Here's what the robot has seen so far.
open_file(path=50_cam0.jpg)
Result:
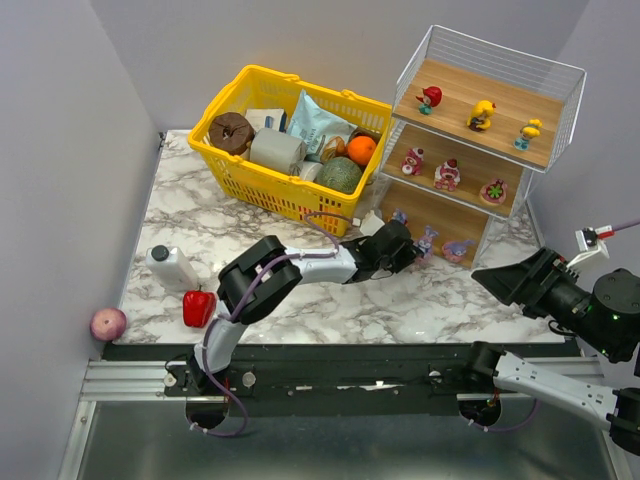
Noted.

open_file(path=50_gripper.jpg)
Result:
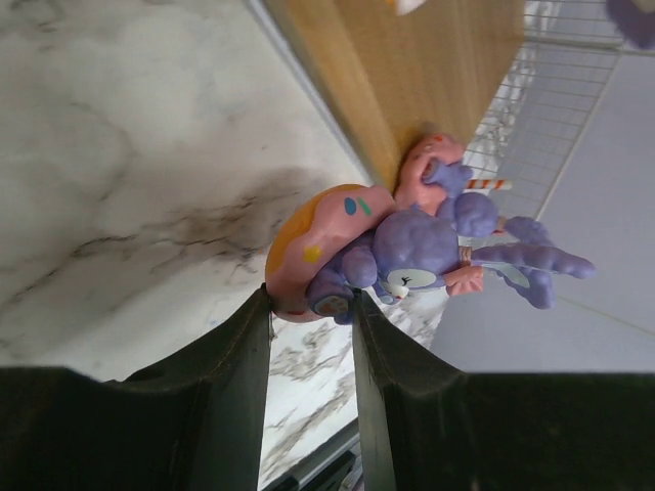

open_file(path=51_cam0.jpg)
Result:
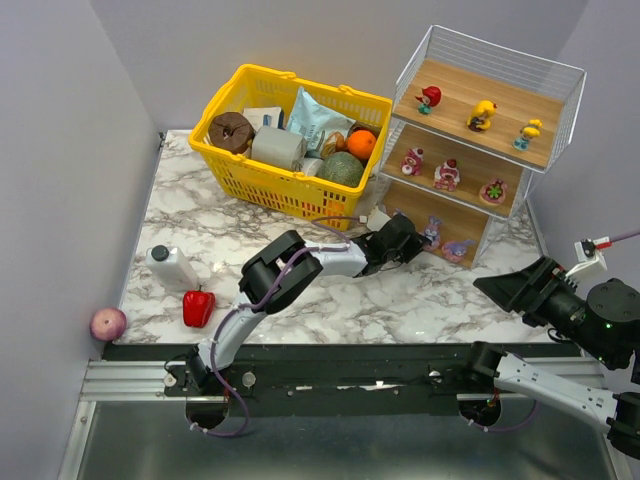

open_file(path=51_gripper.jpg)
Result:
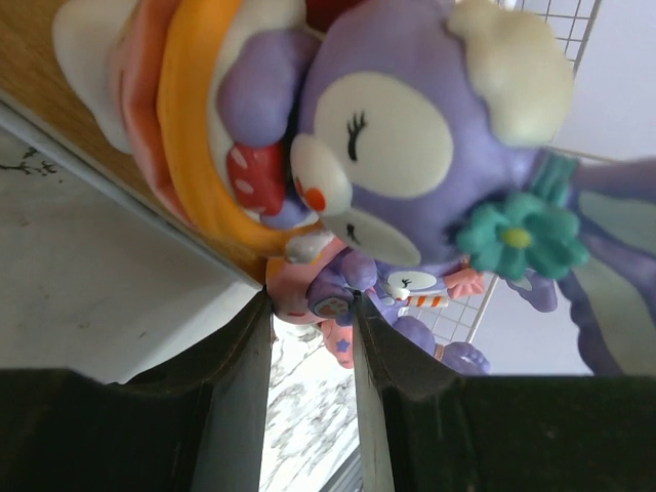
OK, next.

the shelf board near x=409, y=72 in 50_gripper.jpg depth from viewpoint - 20.3 cm
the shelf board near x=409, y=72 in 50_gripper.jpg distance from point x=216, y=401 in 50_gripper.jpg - 18.6 cm
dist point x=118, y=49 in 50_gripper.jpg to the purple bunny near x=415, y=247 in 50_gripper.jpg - 10.2 cm
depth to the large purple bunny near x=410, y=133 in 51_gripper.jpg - 4.8 cm
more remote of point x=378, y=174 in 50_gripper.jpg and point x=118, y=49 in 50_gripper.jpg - point x=378, y=174 in 50_gripper.jpg
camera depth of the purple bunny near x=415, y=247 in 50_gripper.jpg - 12.7 cm
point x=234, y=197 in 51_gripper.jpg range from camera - 6.1 cm
